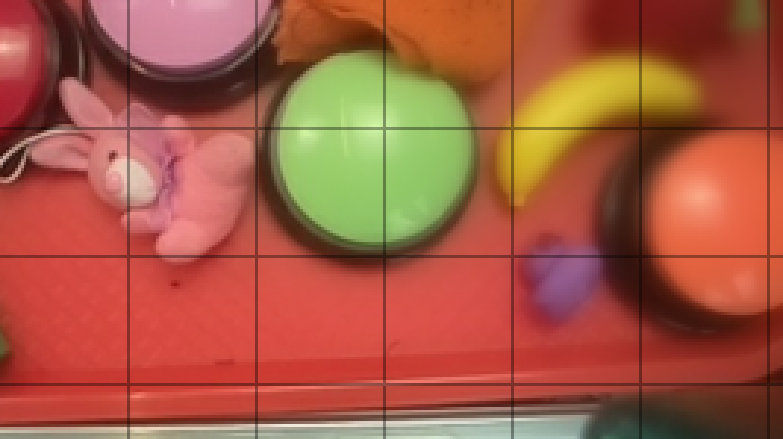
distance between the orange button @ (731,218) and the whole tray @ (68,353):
26 cm
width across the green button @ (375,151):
8 cm
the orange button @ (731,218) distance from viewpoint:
26 cm
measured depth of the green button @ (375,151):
26 cm
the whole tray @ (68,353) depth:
29 cm
